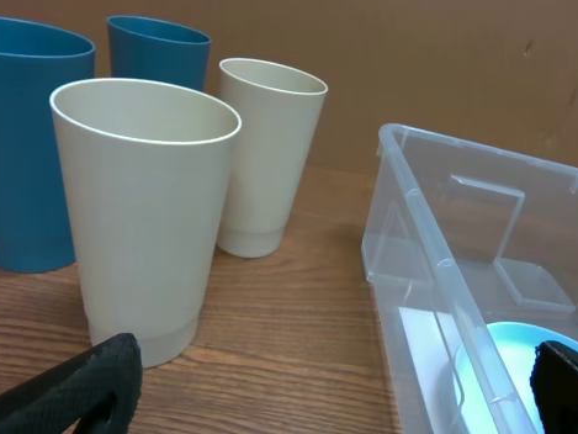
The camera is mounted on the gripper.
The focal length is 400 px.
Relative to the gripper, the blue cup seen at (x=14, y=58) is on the left.
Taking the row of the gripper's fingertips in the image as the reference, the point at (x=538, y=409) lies below it.
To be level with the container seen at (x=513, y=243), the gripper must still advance 34.5 centimetres.
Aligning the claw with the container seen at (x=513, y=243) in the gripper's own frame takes 20.7 centimetres to the right and 17.2 centimetres down.
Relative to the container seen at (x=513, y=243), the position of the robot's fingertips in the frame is lower.
